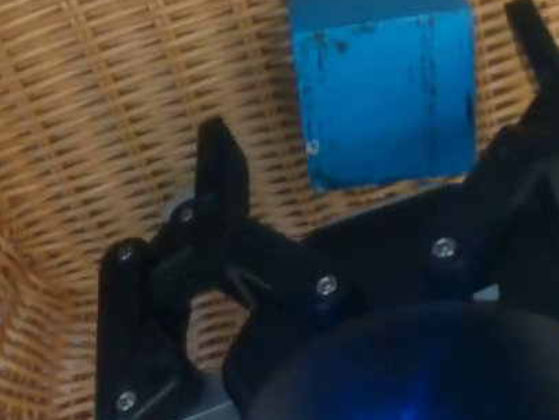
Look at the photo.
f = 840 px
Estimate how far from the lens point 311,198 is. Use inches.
Looks like 12.3 inches.

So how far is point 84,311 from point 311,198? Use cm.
Just about 10.1 centimetres.

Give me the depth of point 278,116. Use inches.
Depth: 11.6 inches.

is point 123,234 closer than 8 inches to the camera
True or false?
false

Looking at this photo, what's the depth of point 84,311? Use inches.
Somewhere near 13.1 inches.

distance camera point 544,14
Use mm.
The camera is 279 millimetres from point 544,14.

